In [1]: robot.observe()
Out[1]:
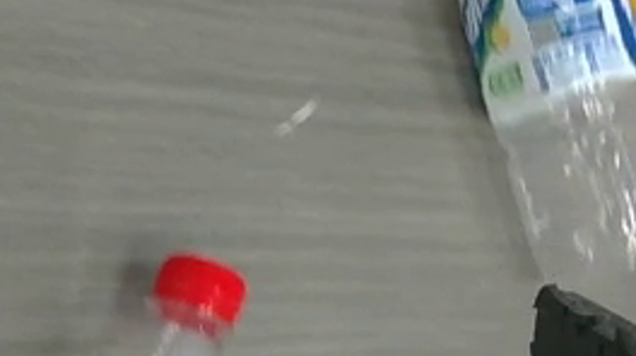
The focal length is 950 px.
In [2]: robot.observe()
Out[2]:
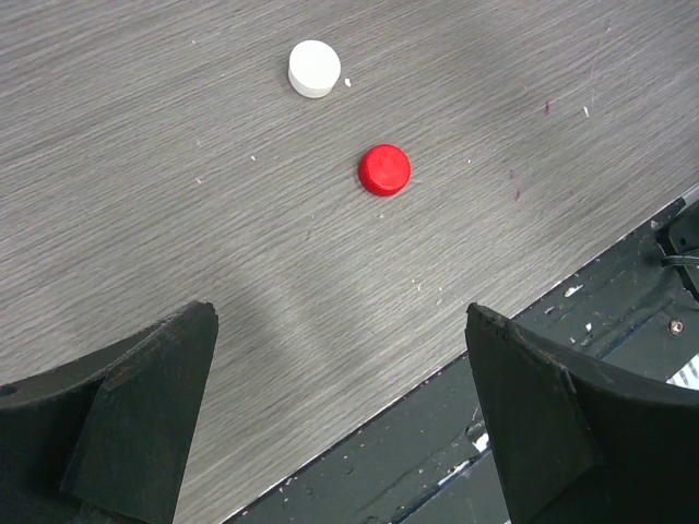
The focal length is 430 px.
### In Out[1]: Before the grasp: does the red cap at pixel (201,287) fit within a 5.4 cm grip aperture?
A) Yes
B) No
A)

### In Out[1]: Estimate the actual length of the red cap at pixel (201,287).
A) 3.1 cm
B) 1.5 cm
A)

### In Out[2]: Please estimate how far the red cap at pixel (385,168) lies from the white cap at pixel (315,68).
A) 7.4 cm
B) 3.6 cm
A)

